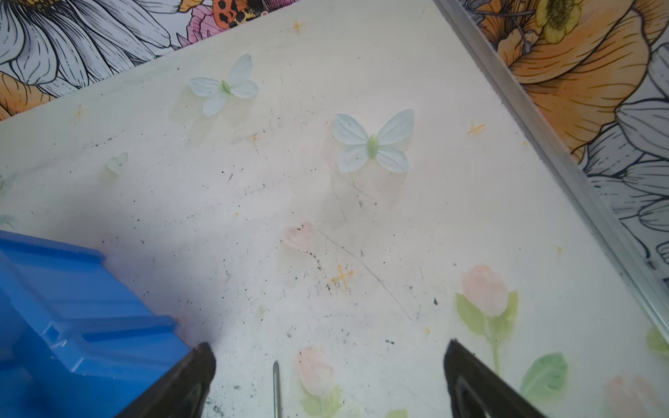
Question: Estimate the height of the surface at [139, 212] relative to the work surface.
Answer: 0 mm

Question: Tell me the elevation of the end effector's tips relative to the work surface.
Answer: 160 mm

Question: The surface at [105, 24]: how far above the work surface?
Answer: 45 mm

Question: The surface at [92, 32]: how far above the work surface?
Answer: 43 mm

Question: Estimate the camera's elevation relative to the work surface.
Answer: 264 mm

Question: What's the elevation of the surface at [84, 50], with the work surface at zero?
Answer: 27 mm

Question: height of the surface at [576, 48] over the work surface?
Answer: 29 mm

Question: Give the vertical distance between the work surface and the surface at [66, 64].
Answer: 21 mm

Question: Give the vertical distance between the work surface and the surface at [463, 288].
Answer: 0 mm

